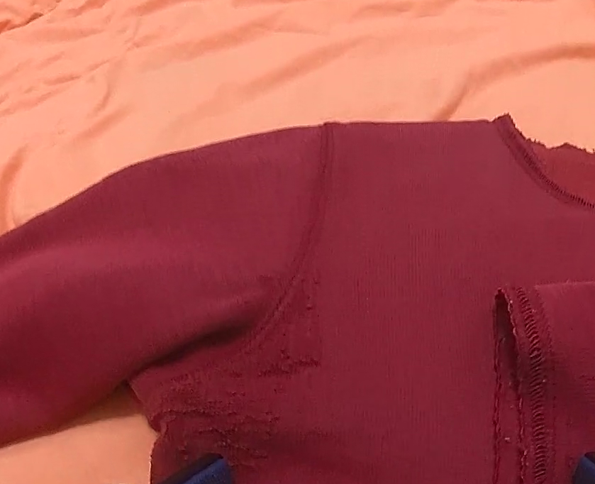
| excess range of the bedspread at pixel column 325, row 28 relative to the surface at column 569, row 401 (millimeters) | 341 |
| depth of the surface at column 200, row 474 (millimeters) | 116 |
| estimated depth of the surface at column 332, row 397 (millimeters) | 139 |
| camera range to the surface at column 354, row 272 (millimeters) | 173 |
